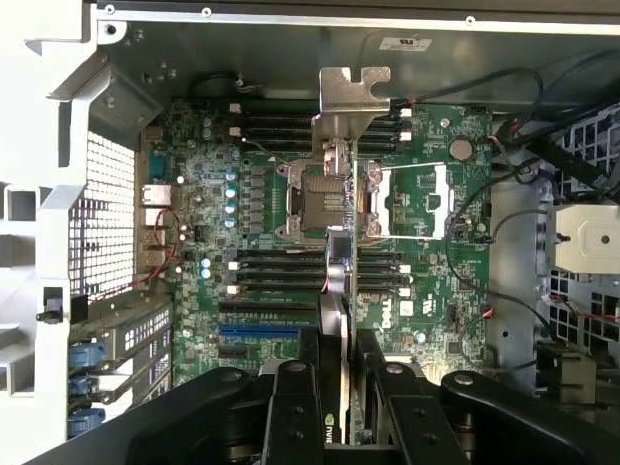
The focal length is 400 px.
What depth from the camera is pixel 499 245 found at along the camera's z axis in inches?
14.35

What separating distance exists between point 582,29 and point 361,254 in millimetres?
213

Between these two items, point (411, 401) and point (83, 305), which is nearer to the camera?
point (411, 401)

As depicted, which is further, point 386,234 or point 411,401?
point 386,234

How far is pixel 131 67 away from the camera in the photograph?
0.784ft

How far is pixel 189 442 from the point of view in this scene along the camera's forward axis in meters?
0.088

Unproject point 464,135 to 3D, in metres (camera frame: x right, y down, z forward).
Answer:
(0.136, -0.085, 0.346)

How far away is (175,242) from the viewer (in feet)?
1.139

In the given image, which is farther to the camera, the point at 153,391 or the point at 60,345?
the point at 153,391

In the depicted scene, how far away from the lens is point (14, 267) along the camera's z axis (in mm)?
360

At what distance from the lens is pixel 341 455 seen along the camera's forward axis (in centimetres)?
7.7

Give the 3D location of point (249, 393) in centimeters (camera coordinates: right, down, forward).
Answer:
(-1.6, 4.2, 10.1)

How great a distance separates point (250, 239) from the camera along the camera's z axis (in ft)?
1.147

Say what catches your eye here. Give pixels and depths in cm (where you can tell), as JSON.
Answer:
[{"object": "gpu", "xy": [337, 280]}, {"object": "processor socket", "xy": [310, 195], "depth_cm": 34.8}]

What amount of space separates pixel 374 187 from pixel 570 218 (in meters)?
0.148

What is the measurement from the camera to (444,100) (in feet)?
1.120

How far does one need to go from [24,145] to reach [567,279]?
1.674 ft

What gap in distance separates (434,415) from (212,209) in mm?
295
